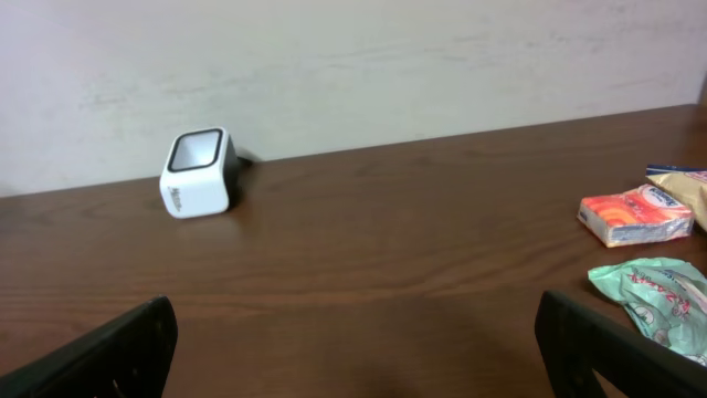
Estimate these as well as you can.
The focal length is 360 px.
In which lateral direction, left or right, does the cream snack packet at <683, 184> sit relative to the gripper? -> right
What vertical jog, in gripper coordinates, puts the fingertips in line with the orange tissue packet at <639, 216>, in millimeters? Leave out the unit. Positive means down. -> 86
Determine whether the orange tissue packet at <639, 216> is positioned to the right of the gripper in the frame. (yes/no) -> yes
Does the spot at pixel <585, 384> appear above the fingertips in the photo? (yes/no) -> no
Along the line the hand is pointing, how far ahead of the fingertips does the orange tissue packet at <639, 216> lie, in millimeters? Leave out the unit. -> 231
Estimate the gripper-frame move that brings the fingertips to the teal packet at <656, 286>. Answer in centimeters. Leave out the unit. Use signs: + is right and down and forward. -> 22.0, 9.4, 13.6
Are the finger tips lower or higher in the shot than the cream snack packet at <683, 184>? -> lower
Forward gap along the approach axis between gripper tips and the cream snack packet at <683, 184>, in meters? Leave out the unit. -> 0.257
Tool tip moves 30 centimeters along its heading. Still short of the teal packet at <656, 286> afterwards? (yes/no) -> no
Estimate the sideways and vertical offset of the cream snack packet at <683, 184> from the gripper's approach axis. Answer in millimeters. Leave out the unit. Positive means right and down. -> 329, 63
